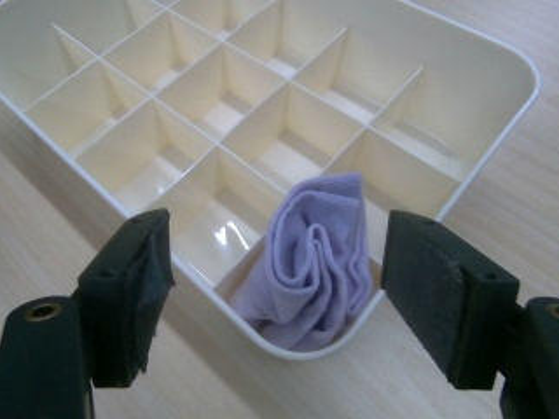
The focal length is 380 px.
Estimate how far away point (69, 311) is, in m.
0.066
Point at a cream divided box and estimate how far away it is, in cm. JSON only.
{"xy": [203, 100], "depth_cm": 27.5}
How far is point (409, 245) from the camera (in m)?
0.090
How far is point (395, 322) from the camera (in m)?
0.210
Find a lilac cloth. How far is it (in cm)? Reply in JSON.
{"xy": [303, 292], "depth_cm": 14.6}
